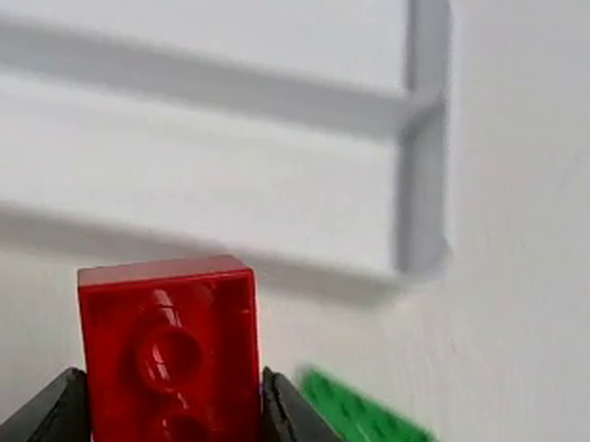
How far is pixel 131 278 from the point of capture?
129 millimetres

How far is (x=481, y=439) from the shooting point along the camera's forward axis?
13.05 inches

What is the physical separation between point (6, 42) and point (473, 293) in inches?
9.28

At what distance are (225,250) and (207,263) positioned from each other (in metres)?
0.18

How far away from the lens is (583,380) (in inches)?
14.03

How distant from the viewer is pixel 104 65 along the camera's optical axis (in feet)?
1.05

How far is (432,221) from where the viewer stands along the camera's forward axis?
327 mm

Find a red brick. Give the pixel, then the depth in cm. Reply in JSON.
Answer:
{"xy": [169, 431], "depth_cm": 12.8}

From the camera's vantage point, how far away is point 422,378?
33.3cm

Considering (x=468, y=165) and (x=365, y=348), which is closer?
(x=365, y=348)

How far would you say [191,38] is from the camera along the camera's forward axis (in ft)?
1.17

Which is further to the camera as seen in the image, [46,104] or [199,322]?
[46,104]

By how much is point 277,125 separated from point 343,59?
0.168 feet

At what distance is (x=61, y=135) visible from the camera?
32.2cm

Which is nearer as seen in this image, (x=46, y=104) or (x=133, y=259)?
(x=133, y=259)

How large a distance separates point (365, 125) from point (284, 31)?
6.3cm

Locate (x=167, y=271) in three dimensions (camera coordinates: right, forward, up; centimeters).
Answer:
(-2.3, 13.4, -0.9)

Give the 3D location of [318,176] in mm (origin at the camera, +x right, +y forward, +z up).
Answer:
(10, 350, 20)
